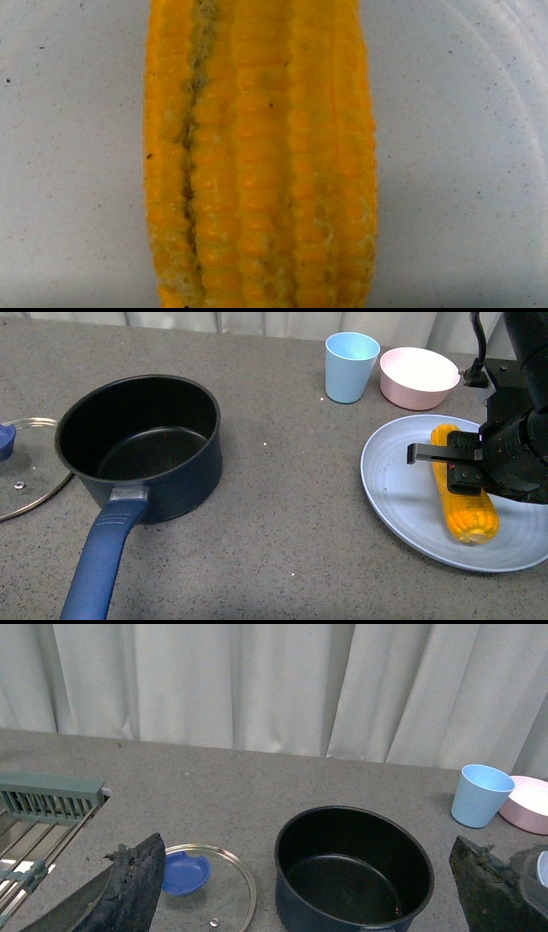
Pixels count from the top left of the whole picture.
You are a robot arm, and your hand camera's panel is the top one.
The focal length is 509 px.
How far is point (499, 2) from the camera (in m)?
0.123
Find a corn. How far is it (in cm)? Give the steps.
Location: (263, 191)
Endpoints: (144, 189), (376, 189)
Size in pixels = 376 - 144 = 232 px
Physical size ≈ 3.9 cm
Distance = focal length × physical size / size in pixels = 509 × 3.9 / 232 = 8.6 cm
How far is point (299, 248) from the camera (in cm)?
8.0
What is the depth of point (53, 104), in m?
0.127
